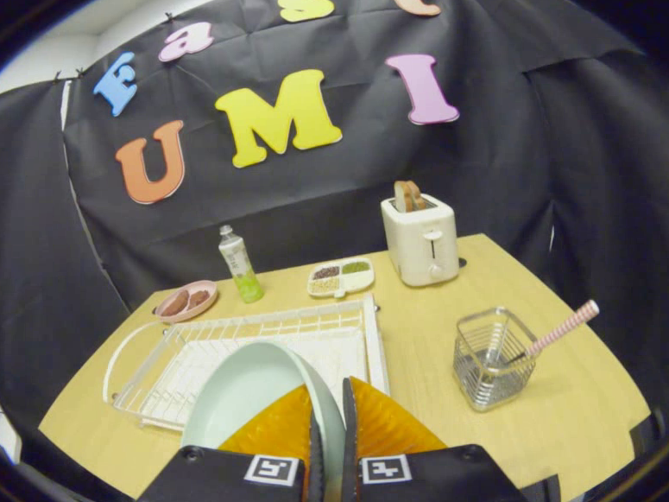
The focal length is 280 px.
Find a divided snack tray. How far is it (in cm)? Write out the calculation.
Position in the image: (339, 277)
Edge pixels: (306, 285), (373, 272)
Size in pixels = sqrt((373 - 306)**2 + (285 - 272)**2) = 68 px
True size ~ 16.9 cm
Distance = focal length * true size / size in pixels = 280 * 16.9 / 68 = 69.6 cm
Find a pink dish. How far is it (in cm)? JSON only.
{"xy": [186, 301], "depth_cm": 74.0}
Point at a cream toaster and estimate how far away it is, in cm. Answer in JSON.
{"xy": [419, 238], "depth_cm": 52.2}
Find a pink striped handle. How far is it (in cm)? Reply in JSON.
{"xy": [562, 328], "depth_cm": 19.6}
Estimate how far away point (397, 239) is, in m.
0.560
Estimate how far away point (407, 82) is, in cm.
63.2
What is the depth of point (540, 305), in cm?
40.7
